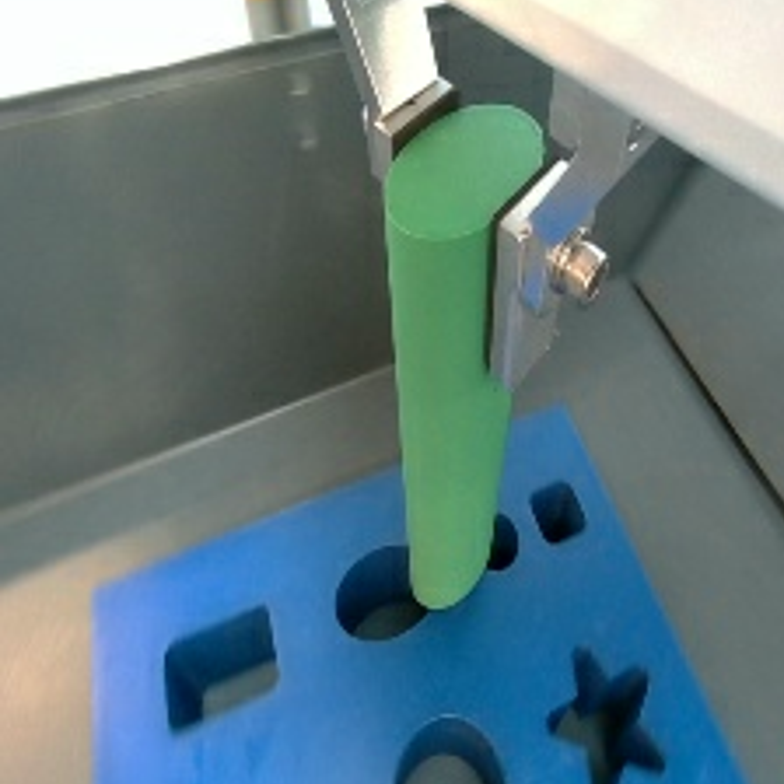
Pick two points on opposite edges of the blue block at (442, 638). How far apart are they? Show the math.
Actual span: about 24.4 cm
Endpoints: (96, 638), (673, 638)
Span in the image = 673 - 96 = 577 px
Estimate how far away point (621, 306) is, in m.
0.40
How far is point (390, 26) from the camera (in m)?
0.12
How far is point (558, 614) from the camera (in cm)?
23.8
